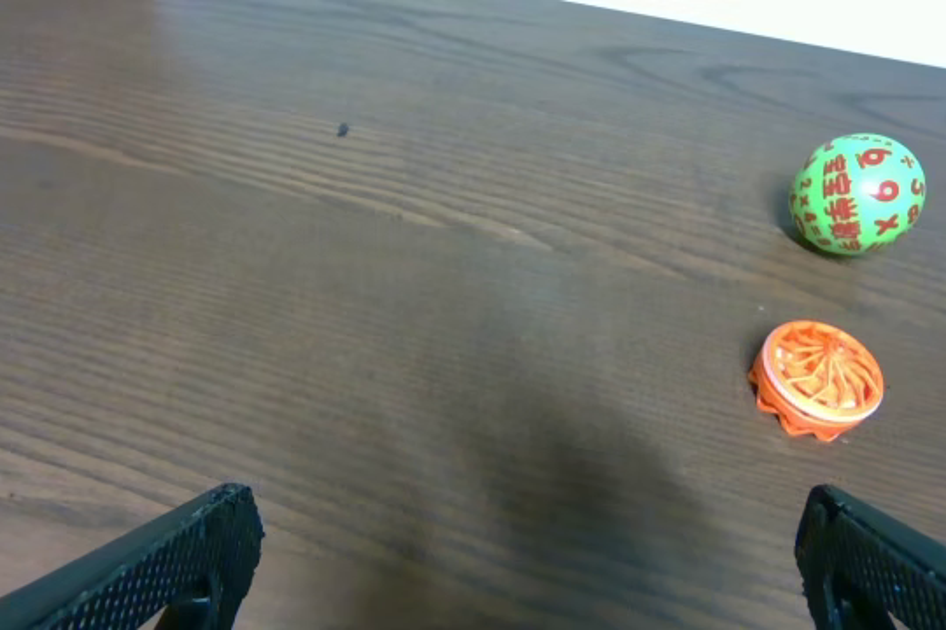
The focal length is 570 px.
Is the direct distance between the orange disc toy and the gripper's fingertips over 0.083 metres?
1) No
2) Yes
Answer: 2)
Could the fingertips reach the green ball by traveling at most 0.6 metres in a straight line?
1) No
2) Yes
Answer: 2)
